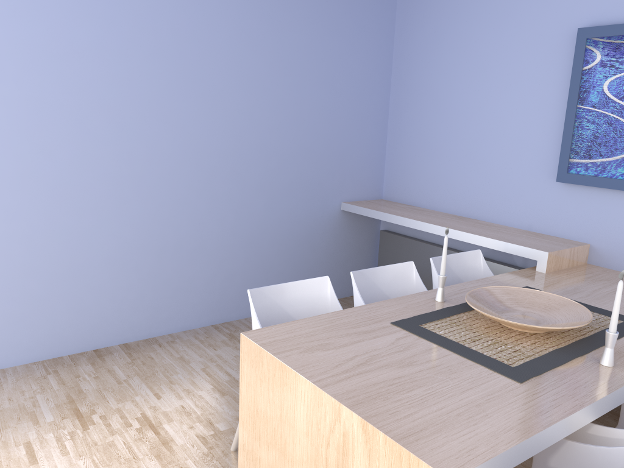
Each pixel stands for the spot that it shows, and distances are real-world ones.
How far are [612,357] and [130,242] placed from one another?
2.74 meters

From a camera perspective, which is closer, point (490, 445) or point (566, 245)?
point (490, 445)

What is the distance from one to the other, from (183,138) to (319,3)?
1435mm

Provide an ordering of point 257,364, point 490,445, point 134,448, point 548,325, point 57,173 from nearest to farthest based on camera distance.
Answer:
point 490,445
point 257,364
point 548,325
point 134,448
point 57,173

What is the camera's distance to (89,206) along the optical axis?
327 centimetres

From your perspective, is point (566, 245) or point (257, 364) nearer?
point (257, 364)

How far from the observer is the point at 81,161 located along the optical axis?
3190 millimetres

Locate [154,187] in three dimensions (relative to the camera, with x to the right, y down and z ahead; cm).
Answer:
(-102, -30, 348)

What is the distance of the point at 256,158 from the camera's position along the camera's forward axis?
389cm

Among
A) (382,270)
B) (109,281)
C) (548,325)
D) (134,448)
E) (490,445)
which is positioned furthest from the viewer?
(109,281)

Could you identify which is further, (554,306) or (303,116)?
(303,116)

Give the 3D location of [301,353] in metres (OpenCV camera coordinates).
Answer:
(-0.04, 0.42, 1.88)

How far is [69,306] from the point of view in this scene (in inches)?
131

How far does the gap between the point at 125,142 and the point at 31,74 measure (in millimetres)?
615

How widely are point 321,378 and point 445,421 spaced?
1.33 ft

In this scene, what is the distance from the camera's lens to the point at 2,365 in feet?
10.4

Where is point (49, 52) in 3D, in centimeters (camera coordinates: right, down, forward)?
(-145, -100, 298)

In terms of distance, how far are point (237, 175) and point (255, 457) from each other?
2.21m

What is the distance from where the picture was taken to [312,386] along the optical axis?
1676 mm

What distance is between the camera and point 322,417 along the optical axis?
165 cm

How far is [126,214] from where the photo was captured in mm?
3410

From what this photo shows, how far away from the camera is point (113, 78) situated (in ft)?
10.5

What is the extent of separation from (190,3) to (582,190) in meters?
2.68
